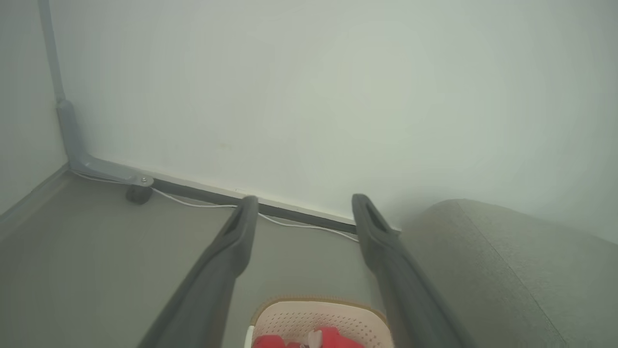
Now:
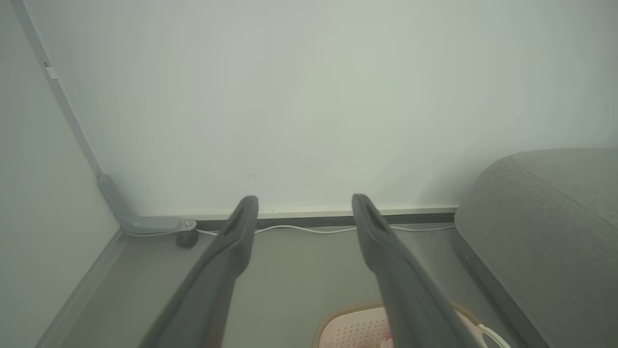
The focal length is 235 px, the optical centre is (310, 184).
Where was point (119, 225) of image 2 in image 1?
[67, 160]
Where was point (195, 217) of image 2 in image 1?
[153, 175]
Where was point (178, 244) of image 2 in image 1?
[128, 198]
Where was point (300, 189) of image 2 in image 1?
[269, 176]
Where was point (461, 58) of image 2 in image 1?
[443, 106]
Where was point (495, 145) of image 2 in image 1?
[447, 187]
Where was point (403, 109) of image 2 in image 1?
[383, 133]
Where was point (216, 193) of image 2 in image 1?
[183, 156]
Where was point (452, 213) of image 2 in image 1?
[395, 235]
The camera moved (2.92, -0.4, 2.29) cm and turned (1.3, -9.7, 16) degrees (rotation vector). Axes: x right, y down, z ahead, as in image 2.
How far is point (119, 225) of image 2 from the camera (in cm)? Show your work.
In image 1: (67, 160)
Lens distortion: too large to triangulate
Depth ≈ 67.9 cm
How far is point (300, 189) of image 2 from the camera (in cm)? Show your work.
In image 1: (269, 176)
Lens distortion: small
With the camera's turn undone = (269, 176) rotated by (-1.3, 9.7, -16) degrees = (309, 187)
Shift in x = 309 - 300 = 9 px, too small to triangulate
Depth ≈ 72.2 cm
